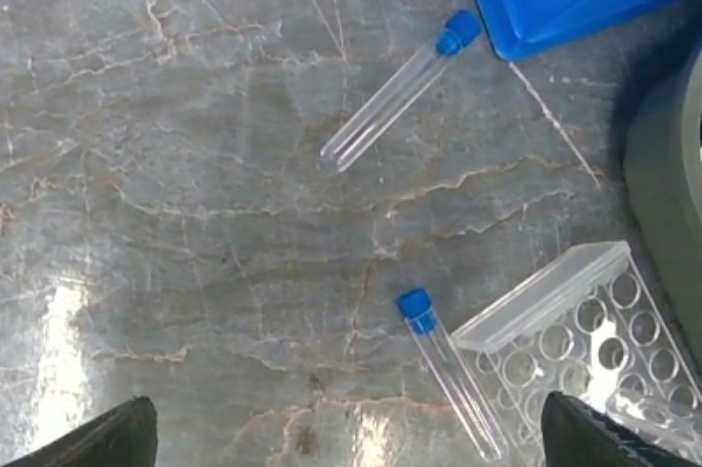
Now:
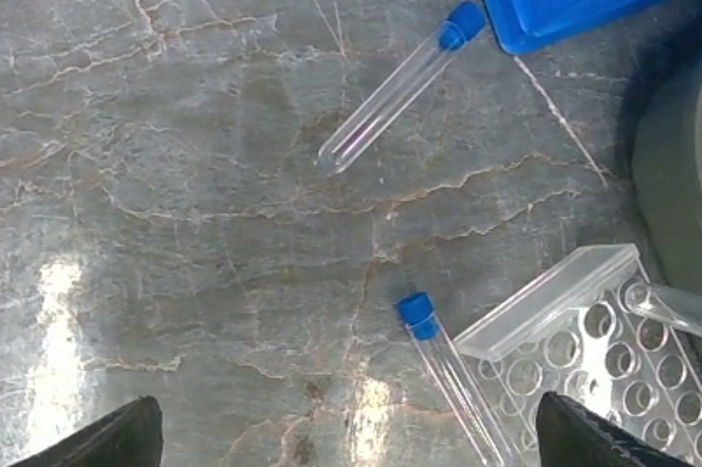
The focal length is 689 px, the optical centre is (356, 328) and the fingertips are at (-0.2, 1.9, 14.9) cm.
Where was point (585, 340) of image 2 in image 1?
[579, 334]
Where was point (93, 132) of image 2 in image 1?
[106, 131]
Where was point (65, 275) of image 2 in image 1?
[77, 268]
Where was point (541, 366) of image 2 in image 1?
[537, 359]
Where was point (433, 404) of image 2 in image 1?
[431, 398]
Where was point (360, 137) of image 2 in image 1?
[360, 138]
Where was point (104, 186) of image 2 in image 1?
[115, 183]
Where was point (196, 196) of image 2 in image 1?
[203, 194]
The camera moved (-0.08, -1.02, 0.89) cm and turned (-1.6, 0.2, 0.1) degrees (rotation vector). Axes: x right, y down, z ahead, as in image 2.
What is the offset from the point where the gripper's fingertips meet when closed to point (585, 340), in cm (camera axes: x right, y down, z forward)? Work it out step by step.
Match in image 1: (579, 334)
Lens distortion: small
With the camera's turn undone = (579, 334) rotated by (1.6, -0.2, -0.1) degrees = (576, 314)
Disparity in y = 314 − 340 = -26 px
Pixels from centre = 314 − 328 = -14 px
Depth = (focal length × move down − pixels from centre × move ahead) / disparity = (689 × (-1.02) − (-14) × 0.89) / (-26) = (-702.78 − (-12.46)) / (-26) = -690.32 / (-26) = 26.6 cm
Right of the camera = (x − centre x) × depth / focal length = (585 − 356) × 26.6 / 689 = 8.8 cm
Down from the camera = (y − centre y) × depth / focal length = (340 − 328) × 26.6 / 689 = 0.5 cm
Offset = (right, down, depth) − fingertips = (8.8, 0.5, 26.6) − (-0.2, 1.9, 14.9) = (9.0, -1.4, 11.7) cm
Between the fingers? no
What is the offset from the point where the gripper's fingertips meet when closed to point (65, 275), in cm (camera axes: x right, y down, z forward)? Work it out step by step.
Match in image 1: (77, 268)
Lens distortion: small
With the camera's turn undone = (77, 268) rotated by (1.6, -0.2, -0.1) degrees = (73, 249)
Disparity in y = 249 − 275 = -26 px
Pixels from centre = 249 − 328 = -79 px
Depth = (focal length × move down − pixels from centre × move ahead) / disparity = (689 × (-1.02) − (-79) × 0.89) / (-26) = (-702.78 − (-70.31)) / (-26) = -632.47 / (-26) = 24.3 cm
Right of the camera = (x − centre x) × depth / focal length = (65 − 356) × 24.3 / 689 = -10.3 cm
Down from the camera = (y − centre y) × depth / focal length = (275 − 328) × 24.3 / 689 = -1.9 cm
Offset = (right, down, depth) − fingertips = (-10.3, -1.9, 24.3) − (-0.2, 1.9, 14.9) = (-10.1, -3.8, 9.4) cm
Between the fingers? no
